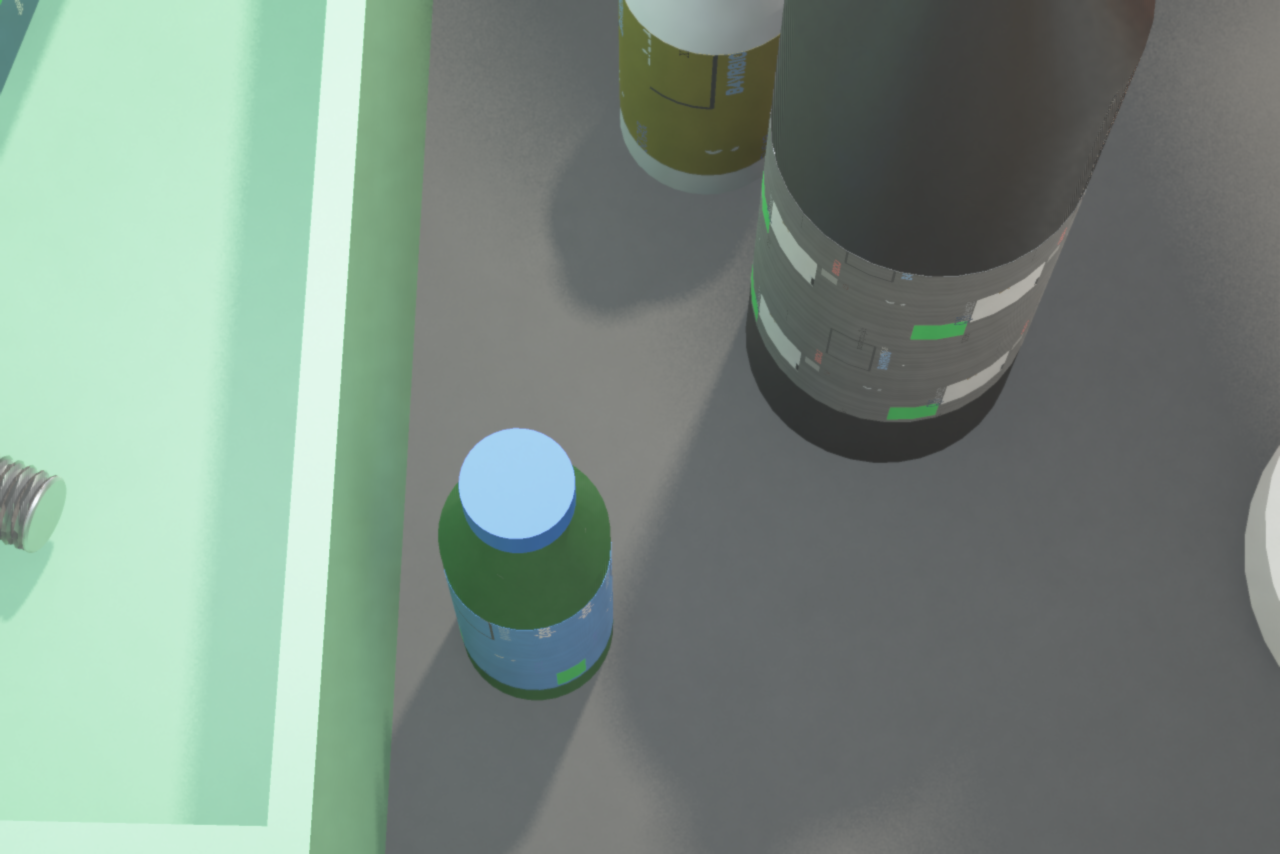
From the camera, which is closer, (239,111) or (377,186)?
(377,186)

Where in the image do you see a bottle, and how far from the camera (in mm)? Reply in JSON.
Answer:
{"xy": [528, 566], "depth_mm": 646}

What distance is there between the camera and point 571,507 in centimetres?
63.2

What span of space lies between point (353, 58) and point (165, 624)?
21.3cm

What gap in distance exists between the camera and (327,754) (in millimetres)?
604

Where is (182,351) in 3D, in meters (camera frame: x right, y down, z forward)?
(-0.150, -0.025, 0.795)

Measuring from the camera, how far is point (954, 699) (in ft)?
2.494

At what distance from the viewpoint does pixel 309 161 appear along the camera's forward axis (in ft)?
2.682

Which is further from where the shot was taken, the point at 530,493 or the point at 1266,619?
the point at 1266,619

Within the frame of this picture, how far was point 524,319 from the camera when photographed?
2.632 feet

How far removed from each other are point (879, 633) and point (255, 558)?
19.9 cm

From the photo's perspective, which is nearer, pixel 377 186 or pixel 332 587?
pixel 332 587

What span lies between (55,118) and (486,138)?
14.6cm

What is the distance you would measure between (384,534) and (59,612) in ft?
0.387

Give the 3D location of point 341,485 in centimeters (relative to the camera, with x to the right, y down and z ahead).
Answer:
(-7.6, 1.5, 62.0)

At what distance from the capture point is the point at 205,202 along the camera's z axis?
81.2 cm

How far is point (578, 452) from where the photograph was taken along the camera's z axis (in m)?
0.787

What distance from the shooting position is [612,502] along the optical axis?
781 mm
